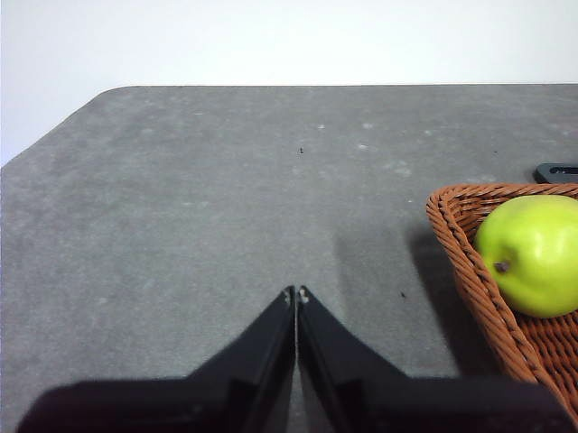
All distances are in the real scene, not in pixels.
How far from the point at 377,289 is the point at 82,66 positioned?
66.1 cm

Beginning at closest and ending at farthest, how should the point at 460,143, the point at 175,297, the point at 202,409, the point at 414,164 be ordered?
the point at 202,409 < the point at 175,297 < the point at 414,164 < the point at 460,143

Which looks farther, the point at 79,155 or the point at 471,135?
the point at 471,135

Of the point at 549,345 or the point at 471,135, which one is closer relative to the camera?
the point at 549,345

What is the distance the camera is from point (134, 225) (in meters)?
0.372

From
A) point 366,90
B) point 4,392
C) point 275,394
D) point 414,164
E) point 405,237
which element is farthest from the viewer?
point 366,90

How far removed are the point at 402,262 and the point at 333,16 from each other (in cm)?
50.1

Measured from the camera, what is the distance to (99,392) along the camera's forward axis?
5.5 cm

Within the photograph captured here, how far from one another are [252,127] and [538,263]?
425mm

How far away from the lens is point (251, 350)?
9.0 centimetres

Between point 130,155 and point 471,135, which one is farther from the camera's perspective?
point 471,135

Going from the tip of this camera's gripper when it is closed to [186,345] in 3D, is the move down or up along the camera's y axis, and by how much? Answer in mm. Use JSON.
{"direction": "down", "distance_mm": 55}

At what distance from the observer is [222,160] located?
48.6 cm

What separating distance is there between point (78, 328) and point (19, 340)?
0.035 metres

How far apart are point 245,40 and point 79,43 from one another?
274 mm

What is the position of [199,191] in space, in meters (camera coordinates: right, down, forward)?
(-0.100, -0.026, 0.424)

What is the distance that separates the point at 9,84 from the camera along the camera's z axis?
0.715m

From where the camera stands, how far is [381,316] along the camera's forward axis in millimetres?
281

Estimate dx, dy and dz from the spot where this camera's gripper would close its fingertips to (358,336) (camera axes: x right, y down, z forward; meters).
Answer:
(0.041, 0.051, 0.135)

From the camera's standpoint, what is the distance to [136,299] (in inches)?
11.63

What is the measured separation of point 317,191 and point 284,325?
1.073 ft

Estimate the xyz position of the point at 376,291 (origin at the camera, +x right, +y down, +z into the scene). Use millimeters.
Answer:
(59, 55, 301)

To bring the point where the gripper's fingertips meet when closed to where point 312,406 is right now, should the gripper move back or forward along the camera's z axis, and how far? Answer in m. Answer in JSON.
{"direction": "back", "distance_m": 0.031}

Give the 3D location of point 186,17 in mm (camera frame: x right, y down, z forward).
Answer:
(-177, -323, 667)

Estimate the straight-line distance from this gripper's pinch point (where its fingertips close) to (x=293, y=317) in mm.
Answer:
21

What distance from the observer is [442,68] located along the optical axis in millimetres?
722

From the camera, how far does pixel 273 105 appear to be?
2.119 feet
